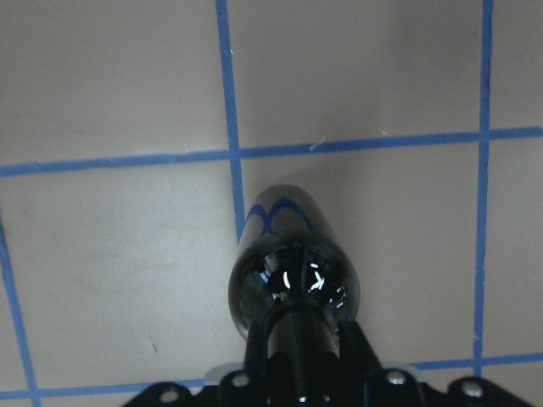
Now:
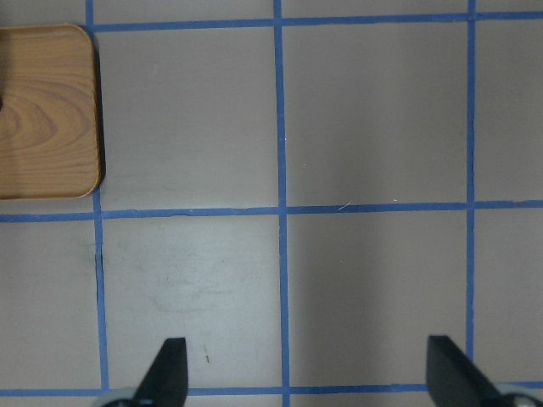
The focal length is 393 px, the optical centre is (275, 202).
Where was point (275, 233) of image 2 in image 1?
[227, 185]
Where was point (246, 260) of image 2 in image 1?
[192, 223]
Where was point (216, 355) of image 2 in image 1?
[165, 342]
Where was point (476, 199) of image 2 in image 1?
[491, 128]
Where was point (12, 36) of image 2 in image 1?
out of view
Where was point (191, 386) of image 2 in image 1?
[137, 381]
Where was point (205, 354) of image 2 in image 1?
[151, 342]
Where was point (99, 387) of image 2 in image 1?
[25, 387]
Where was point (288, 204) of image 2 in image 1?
[241, 146]
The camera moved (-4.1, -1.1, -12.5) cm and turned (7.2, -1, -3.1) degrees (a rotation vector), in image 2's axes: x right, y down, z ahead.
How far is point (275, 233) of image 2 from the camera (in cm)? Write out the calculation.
Same point in image 1: (227, 185)
Lens distortion: small
With the camera's turn undone = (227, 185) rotated by (-7.2, 1, 3.1) degrees = (234, 232)
Disparity in x = 234 - 275 = -41 px
Pixels from centre = 234 - 275 = -41 px
Depth = (focal length * move right - pixels from centre * move ahead) / disparity = (393 * (-4.1) - (-41) * (-12.5)) / (-41) = (-1611.3 - 512.5) / (-41) = -2123.8 / (-41) = 51.8 cm
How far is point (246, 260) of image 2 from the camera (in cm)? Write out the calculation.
Same point in image 1: (192, 223)
Lens distortion: small
With the camera's turn undone = (192, 223) rotated by (-7.2, 1, 3.1) degrees = (196, 269)
Disparity in x = 196 - 246 = -50 px
Pixels from centre = 196 - 275 = -79 px
Depth = (focal length * move right - pixels from centre * move ahead) / disparity = (393 * (-4.1) - (-79) * (-12.5)) / (-50) = (-1611.3 - 987.5) / (-50) = -2598.8 / (-50) = 52.0 cm
